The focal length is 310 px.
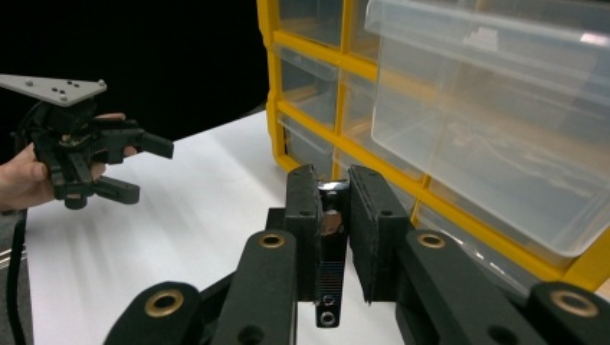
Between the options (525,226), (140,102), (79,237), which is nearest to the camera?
(525,226)

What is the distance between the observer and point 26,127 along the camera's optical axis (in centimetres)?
32.2

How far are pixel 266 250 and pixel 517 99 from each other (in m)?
0.19

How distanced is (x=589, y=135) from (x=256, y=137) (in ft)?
1.62

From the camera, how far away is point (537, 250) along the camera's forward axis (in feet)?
0.75

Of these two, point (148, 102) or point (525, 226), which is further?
point (148, 102)

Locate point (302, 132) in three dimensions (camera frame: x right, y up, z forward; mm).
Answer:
(-2, 52, 418)

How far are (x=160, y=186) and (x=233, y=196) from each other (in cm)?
12.3

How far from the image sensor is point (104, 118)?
37.9 cm

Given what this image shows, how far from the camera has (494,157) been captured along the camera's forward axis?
0.692ft

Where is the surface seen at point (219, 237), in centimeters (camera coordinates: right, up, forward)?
(-11.0, -8.5, 40.5)

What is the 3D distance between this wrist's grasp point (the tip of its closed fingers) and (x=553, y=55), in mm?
140

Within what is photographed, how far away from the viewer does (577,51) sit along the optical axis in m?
0.15

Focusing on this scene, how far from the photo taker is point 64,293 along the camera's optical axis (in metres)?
0.35

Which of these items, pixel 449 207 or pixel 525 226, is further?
pixel 449 207

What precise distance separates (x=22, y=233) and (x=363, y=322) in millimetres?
446

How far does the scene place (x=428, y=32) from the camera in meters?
0.20

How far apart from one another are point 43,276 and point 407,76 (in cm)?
44.9

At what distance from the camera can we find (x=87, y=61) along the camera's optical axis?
1.13 meters

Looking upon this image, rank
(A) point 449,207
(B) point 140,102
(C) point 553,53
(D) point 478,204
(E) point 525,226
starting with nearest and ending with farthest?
(C) point 553,53 → (E) point 525,226 → (D) point 478,204 → (A) point 449,207 → (B) point 140,102

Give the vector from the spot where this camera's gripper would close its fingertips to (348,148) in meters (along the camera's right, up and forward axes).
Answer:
(0.042, 0.033, 0.245)

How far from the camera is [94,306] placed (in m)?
0.33

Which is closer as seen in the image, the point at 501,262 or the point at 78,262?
the point at 501,262

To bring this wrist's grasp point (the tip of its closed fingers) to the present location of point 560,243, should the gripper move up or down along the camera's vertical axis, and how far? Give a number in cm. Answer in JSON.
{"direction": "down", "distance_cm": 3.9}

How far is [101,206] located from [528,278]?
0.52m

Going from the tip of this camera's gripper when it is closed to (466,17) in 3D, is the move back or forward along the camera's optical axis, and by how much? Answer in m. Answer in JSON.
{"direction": "forward", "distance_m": 0.069}

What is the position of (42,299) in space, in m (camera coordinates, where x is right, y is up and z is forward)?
(-0.288, -0.140, 0.342)
